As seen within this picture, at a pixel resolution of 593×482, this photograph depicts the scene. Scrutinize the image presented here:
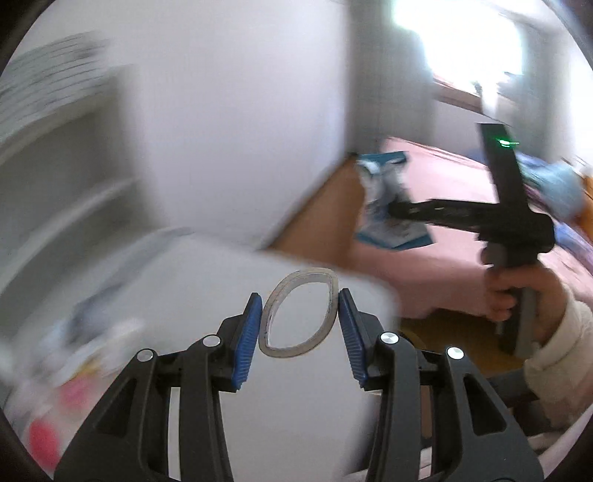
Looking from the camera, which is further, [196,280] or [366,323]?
[196,280]

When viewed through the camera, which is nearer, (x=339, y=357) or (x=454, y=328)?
(x=339, y=357)

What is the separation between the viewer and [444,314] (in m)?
0.90

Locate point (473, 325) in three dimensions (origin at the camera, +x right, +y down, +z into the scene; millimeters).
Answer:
(894, 418, 826)

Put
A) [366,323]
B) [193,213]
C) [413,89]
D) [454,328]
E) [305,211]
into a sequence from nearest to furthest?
[366,323] → [193,213] → [454,328] → [305,211] → [413,89]

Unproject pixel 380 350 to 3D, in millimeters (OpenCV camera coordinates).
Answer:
(31, 40, 73)

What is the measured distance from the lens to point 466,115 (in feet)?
6.09

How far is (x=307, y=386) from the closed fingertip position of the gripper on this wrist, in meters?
0.13

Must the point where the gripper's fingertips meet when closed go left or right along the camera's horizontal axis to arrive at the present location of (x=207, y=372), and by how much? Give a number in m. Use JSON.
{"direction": "left", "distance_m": 0.028}

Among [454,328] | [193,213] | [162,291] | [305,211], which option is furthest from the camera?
[305,211]

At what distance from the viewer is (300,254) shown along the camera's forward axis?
133.5 centimetres

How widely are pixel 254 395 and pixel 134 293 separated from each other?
0.781ft

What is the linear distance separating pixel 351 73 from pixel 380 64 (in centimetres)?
48.7

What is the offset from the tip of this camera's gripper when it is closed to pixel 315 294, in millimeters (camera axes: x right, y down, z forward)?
(26, 34, 161)

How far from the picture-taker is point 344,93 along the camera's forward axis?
189.5 cm

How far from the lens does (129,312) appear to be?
25.2 cm

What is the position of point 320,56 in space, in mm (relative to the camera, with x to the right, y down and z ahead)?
(180, -1348, 1231)

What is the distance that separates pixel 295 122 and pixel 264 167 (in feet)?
1.32

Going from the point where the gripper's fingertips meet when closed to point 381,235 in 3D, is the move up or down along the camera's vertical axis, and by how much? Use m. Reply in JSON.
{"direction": "up", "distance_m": 0.042}

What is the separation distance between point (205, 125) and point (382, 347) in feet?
2.55

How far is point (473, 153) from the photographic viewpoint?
205.1cm

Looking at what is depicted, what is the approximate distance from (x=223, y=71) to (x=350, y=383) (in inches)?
35.27

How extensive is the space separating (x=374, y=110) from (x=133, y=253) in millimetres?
2953

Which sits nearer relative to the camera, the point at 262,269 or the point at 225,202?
the point at 262,269

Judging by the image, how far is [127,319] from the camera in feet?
0.79

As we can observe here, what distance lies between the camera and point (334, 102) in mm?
1727

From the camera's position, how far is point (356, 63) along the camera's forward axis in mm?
2100
